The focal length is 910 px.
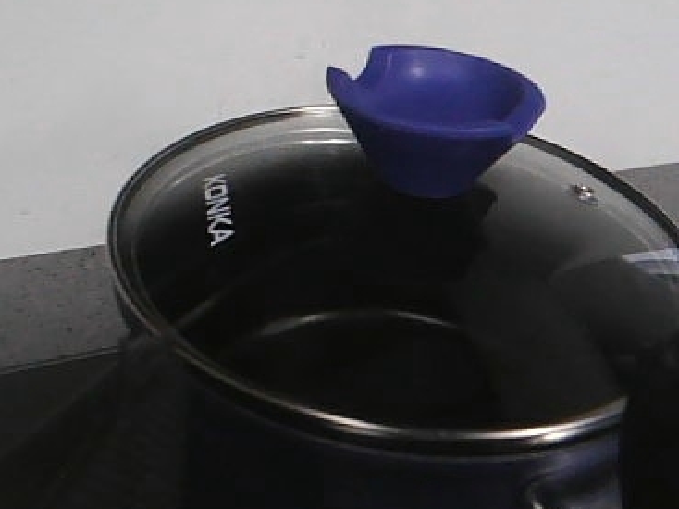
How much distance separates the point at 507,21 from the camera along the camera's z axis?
0.544 metres

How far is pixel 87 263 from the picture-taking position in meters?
0.503

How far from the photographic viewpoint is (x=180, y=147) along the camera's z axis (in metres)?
0.290

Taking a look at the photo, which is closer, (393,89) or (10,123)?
(393,89)

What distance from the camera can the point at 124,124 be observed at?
0.489 meters

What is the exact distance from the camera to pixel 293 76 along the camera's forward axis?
51.1 cm

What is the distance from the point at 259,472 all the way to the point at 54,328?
269mm

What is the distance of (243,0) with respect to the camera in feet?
1.561

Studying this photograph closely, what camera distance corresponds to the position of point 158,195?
0.876 feet

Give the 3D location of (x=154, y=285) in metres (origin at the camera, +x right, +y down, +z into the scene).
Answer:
(-0.045, 0.007, 0.231)

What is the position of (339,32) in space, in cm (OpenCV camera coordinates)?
(-0.1, -12.5, 50.7)

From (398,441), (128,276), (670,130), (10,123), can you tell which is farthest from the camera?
(670,130)

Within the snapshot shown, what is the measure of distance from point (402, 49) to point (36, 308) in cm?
28.4

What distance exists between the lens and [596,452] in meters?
0.203

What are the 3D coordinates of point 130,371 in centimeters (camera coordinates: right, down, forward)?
(-2.2, 1.2, 10.2)

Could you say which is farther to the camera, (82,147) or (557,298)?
(82,147)

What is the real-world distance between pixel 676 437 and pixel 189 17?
414 millimetres

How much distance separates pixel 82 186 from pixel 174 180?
244mm

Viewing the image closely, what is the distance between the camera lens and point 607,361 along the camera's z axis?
22.2 cm

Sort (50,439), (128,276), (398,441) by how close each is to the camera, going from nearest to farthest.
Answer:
(50,439) < (398,441) < (128,276)

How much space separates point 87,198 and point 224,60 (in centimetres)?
10.5

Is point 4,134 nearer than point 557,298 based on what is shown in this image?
No

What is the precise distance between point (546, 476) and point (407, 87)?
112 mm
